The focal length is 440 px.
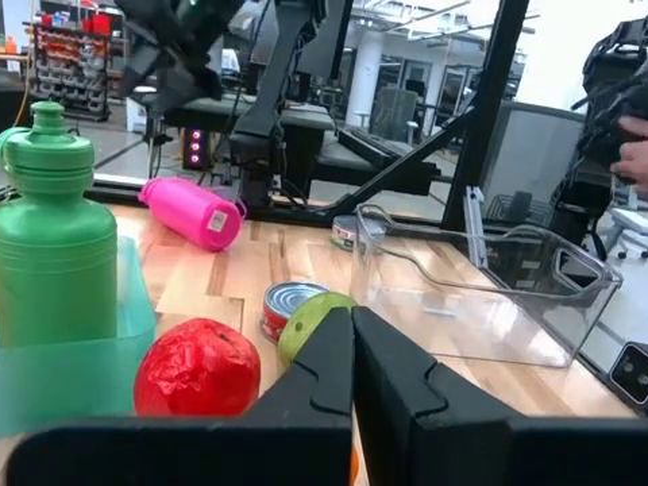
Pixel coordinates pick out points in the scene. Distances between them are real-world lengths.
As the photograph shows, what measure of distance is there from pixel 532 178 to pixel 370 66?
271.5 centimetres

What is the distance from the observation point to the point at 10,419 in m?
0.262

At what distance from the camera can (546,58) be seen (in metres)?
3.972

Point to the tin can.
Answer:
[289, 309]

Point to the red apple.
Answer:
(197, 370)

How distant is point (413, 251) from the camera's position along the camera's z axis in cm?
73.4

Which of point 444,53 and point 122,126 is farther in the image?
point 122,126

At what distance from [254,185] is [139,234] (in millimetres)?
210

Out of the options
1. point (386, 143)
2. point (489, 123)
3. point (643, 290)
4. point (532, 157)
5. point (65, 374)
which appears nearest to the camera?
point (65, 374)

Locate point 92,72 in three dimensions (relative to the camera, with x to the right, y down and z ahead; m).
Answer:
(-2.735, -2.016, 5.063)

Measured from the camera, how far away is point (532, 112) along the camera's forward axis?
1.898 m

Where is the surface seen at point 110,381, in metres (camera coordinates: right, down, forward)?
(-0.141, 0.091, 0.282)

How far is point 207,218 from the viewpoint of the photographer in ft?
1.857

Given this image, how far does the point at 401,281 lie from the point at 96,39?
5752 millimetres

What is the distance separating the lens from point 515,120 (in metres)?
1.911

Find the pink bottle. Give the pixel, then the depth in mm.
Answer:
(189, 213), 578 mm

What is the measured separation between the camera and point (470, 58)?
13.613 feet

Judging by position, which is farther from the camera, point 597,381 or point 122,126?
point 122,126

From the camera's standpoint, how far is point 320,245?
2.248 ft

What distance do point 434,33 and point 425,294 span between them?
4.309 metres
